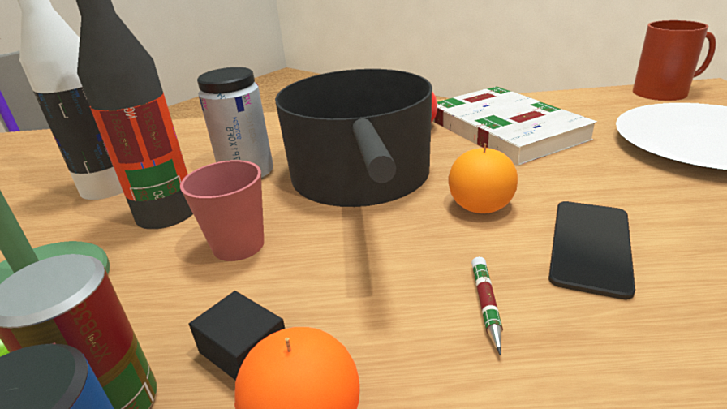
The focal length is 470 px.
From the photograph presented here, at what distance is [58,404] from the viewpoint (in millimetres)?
213

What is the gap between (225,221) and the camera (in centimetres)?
46.2

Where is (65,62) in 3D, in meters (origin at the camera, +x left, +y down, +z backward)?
(0.353, -0.167, -0.552)

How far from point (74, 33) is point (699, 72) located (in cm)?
97.0

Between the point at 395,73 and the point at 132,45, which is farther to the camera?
the point at 395,73

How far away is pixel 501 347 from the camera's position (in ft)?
1.23

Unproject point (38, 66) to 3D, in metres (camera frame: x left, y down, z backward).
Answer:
(0.379, -0.160, -0.544)

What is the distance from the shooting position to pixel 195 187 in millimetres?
495

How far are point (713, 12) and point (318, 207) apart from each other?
2465 mm

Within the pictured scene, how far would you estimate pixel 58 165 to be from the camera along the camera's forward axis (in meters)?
0.74

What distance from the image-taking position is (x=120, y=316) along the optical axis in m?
0.31

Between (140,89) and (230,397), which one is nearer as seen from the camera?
(230,397)

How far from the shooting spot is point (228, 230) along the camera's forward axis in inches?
18.49

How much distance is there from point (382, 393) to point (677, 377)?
215 mm

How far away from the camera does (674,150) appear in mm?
632

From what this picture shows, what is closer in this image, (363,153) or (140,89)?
(363,153)

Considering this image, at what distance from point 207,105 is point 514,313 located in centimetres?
43.5
